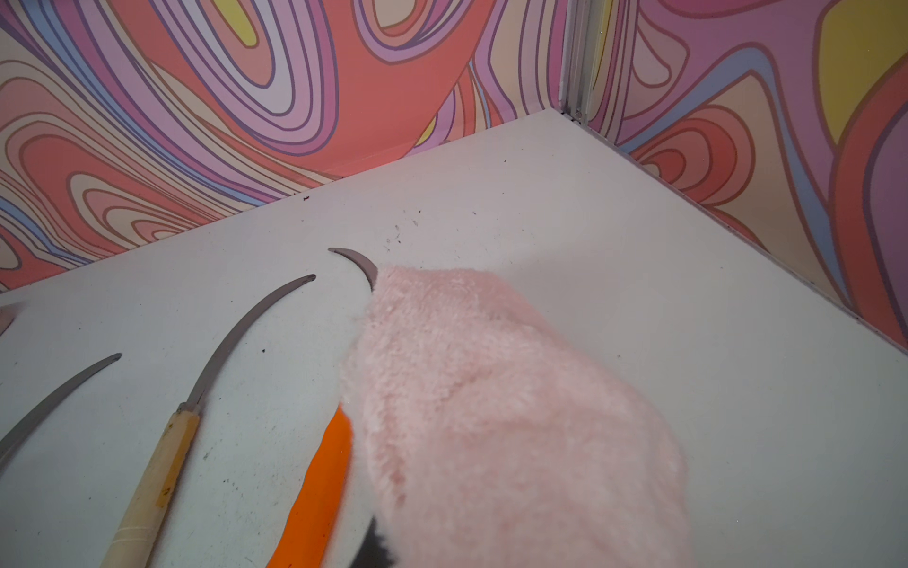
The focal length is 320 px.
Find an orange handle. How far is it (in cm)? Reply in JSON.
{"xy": [313, 513], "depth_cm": 21.0}
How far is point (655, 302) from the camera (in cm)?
27.6
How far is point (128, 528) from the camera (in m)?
0.22
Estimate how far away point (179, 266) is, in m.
0.44
